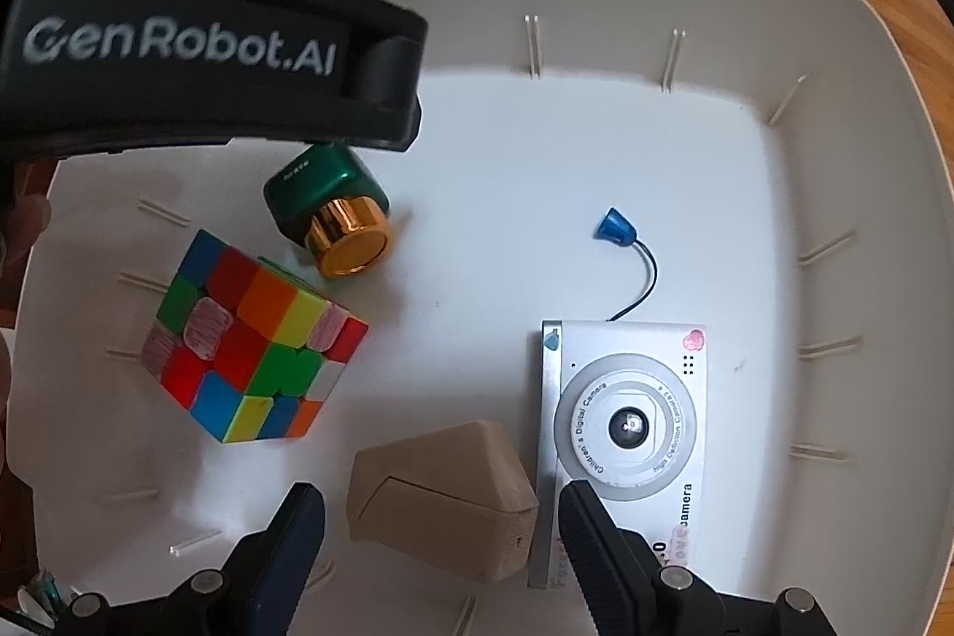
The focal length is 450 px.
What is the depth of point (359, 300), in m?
0.17
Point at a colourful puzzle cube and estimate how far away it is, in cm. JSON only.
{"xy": [251, 349], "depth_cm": 12.0}
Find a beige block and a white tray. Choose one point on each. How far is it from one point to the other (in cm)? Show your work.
Beige block: pixel (450, 497), depth ≈ 12.7 cm
White tray: pixel (507, 181), depth ≈ 16.0 cm
Offset in the image plane ≈ 11.1 cm
Depth offset = 16.0 − 12.7 = 3.3 cm
Total distance = √(offset in the image plane² + depth offset²) = √(11.1² + 3.3²) = 11.6 cm
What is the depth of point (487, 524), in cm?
12.2
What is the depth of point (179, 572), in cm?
15.0
